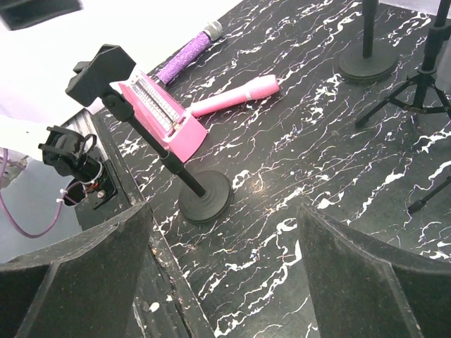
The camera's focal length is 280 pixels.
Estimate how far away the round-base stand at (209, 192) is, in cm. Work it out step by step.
Actual size ≈ 10.9 cm
Edges: (184, 218), (226, 177)
Size in the image = √((226 - 184)² + (218 - 177)²) = 59 px
Depth = focal length · actual size / size in the image = 280 · 10.9 / 59 = 51.7 cm
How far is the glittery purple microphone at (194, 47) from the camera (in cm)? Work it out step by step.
Actual size ≈ 23.4 cm
Edges: (160, 80), (220, 24)
Size in the image = √((220 - 160)² + (80 - 24)²) = 82 px
Depth = focal length · actual size / size in the image = 280 · 23.4 / 82 = 79.9 cm
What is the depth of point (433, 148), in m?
0.422
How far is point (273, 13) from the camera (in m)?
0.775
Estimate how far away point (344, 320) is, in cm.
8.8
